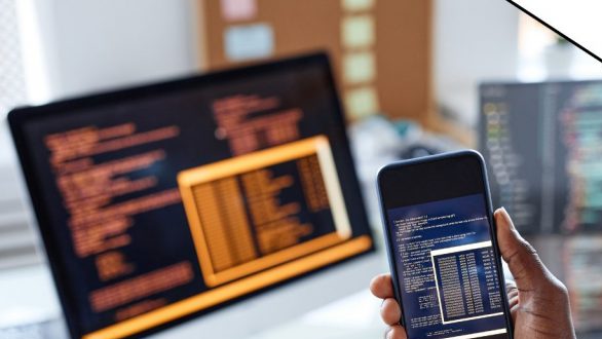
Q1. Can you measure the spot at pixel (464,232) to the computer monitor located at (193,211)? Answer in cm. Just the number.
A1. 52

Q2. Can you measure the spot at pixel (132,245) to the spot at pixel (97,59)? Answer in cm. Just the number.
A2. 117

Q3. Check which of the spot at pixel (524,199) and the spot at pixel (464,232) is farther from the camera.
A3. spot at pixel (524,199)

